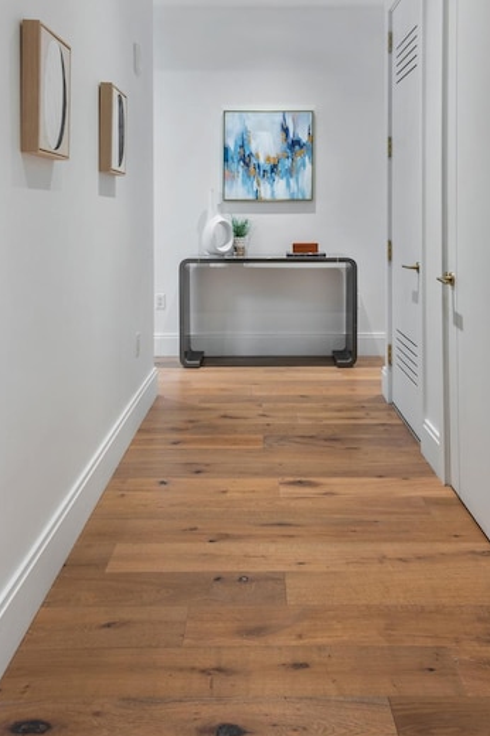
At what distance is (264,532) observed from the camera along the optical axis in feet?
8.51

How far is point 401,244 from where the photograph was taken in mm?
3701

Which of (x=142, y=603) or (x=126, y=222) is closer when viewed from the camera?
(x=142, y=603)

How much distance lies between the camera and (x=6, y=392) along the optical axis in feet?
6.09

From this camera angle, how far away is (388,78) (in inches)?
151

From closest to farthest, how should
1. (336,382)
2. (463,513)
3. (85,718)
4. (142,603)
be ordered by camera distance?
(85,718)
(142,603)
(463,513)
(336,382)

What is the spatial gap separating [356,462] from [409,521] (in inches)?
25.0

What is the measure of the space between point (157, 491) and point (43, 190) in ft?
4.47

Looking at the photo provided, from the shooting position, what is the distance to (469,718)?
5.51 ft

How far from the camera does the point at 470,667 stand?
6.05 ft

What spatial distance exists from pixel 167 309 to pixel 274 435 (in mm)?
2135

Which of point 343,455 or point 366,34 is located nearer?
point 343,455

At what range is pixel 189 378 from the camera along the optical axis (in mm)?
4898

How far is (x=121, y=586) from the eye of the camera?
2263 millimetres

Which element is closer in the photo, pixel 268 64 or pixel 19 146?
pixel 19 146

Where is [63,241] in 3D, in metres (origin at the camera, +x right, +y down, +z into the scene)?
(-0.58, -0.41, 2.29)

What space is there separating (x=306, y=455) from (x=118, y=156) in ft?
5.15

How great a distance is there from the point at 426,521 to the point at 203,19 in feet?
13.2

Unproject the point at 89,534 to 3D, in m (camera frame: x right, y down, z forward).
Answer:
(-0.52, 0.55, 2.61)

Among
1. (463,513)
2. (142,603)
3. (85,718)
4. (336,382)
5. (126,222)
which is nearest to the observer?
(85,718)

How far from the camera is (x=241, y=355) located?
551cm

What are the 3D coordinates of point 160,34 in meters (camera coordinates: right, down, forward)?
(-0.63, -2.46, 5.06)

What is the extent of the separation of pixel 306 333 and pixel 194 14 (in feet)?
8.28
